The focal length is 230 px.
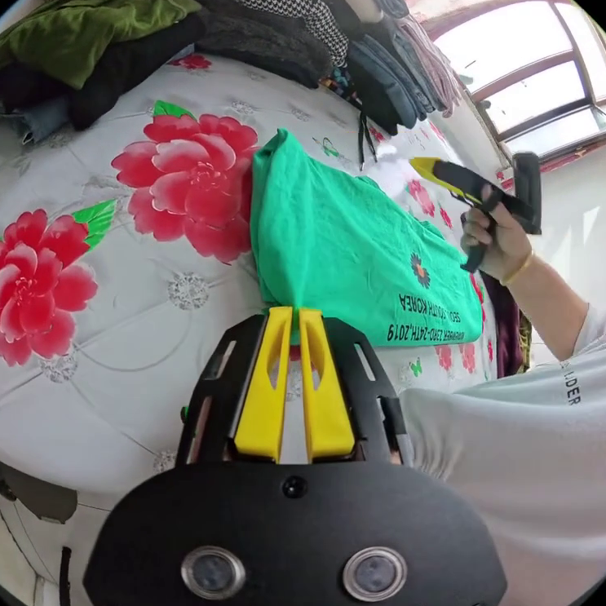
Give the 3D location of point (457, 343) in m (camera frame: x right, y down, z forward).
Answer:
(0.326, 0.084, 0.416)

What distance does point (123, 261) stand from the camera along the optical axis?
13.7 centimetres

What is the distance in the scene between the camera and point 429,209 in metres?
0.49

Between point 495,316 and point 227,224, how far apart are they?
943 millimetres

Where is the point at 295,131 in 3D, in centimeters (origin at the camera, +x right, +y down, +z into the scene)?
(-1.0, -24.5, 27.5)

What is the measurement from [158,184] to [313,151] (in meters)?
0.22

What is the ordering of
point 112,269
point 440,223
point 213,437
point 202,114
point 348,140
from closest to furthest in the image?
1. point 213,437
2. point 112,269
3. point 202,114
4. point 348,140
5. point 440,223

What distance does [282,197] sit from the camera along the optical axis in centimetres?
20.1

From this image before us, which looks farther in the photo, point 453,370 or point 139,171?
point 453,370

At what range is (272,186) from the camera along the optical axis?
19.7cm

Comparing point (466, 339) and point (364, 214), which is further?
point (466, 339)

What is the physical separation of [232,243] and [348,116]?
43.5 cm

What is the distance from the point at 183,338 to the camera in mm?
151

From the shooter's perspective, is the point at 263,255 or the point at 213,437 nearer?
the point at 213,437

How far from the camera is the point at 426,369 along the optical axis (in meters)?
0.32

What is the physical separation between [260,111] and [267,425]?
35.6 centimetres

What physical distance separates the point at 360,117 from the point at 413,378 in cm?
54.6

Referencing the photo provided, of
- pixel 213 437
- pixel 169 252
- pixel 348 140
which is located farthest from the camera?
pixel 348 140

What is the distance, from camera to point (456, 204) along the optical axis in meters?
0.71

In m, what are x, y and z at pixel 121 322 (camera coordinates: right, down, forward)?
(-0.125, 0.013, 0.128)

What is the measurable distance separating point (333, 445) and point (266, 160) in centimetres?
25.5

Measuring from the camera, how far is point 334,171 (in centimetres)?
27.7

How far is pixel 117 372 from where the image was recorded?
118 mm
